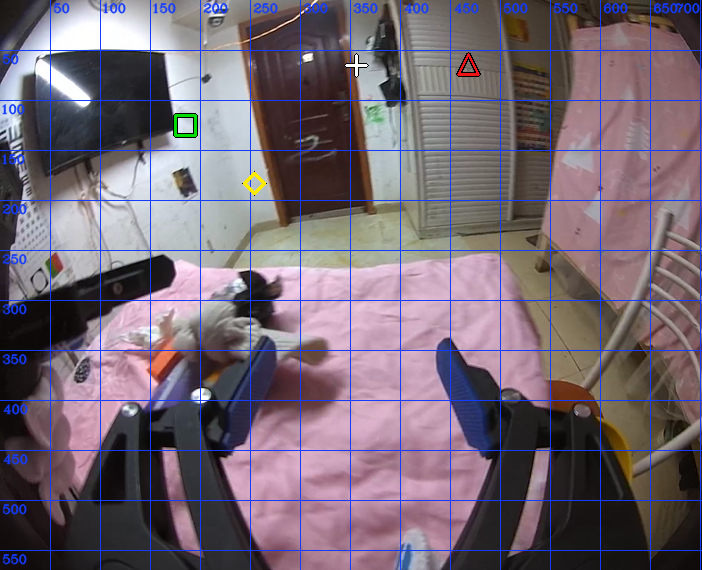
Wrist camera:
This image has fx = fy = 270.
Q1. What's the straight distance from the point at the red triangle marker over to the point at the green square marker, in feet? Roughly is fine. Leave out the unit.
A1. 6

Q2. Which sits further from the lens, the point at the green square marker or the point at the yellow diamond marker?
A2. point at the yellow diamond marker

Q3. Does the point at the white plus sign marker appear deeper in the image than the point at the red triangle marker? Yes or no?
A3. yes

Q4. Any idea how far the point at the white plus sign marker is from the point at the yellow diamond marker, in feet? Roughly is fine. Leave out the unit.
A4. 5

